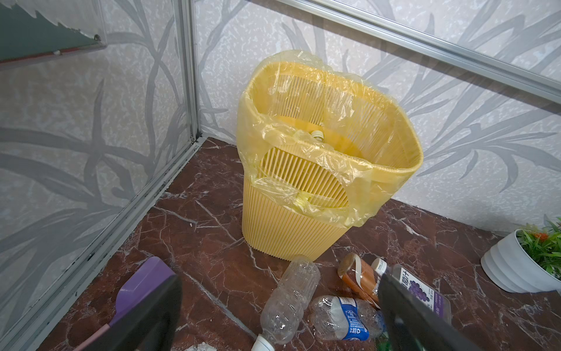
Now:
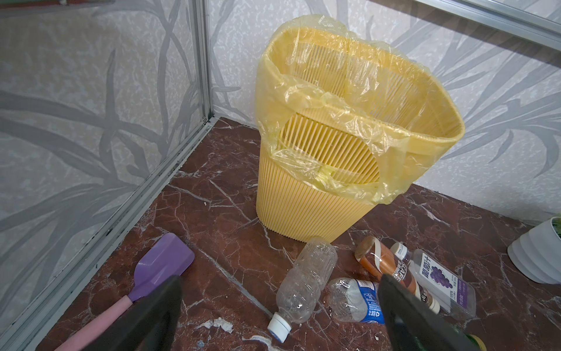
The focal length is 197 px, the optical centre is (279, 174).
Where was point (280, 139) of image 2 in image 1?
[261, 168]
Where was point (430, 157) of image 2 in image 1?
[393, 185]
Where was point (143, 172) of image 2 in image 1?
[129, 194]
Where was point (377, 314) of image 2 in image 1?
[358, 331]
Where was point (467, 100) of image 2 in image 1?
[435, 124]
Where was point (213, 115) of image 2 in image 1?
[201, 135]
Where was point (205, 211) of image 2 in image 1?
[191, 232]
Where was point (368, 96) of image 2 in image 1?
[345, 122]
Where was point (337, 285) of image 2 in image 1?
[320, 304]
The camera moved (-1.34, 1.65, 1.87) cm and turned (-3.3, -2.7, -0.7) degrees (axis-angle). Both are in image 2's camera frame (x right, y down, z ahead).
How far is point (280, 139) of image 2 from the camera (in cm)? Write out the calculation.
Same point in image 1: (261, 168)
Lens distortion: small
With the camera's turn undone = (261, 168) rotated by (3.3, 2.7, 0.7) degrees = (270, 156)
Disparity in y = 156 − 139 = 17 px
Pixels from centre = 156 − 174 = -18 px
Depth = (focal length × move down − pixels from centre × move ahead) ÷ disparity = (197 × 1.65 − (-18) × 1.87) ÷ 17 = (325.05 − (-33.66)) ÷ 17 = 358.71 ÷ 17 = 21.1 cm
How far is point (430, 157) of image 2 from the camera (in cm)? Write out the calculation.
Same point in image 1: (393, 185)
Lens distortion: small
With the camera's turn undone = (393, 185) rotated by (3.3, 2.7, 0.7) degrees = (405, 175)
Disparity in x = 405 − 430 = -25 px
Pixels from centre = 405 − 279 = 126 px
Depth = (focal length × move right − pixels from centre × move ahead) ÷ disparity = (197 × (-1.34) − 126 × 1.87) ÷ (-25) = (-263.98 − 235.62) ÷ (-25) = -499.6 ÷ (-25) = 20.0 cm
